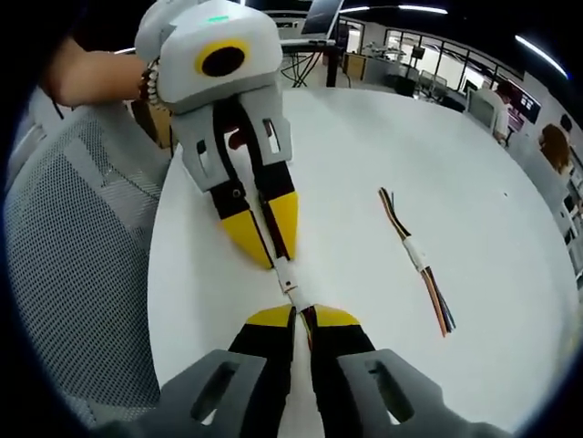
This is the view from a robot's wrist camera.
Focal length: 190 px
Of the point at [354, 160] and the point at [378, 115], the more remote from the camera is the point at [378, 115].
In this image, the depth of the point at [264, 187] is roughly 12.8 cm.
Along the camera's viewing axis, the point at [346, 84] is 309.1 cm out.
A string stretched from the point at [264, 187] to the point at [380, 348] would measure 14.1 cm.
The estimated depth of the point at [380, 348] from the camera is 10.8 cm.
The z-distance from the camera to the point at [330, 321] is 8.9 cm.
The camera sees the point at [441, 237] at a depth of 16.4 cm.
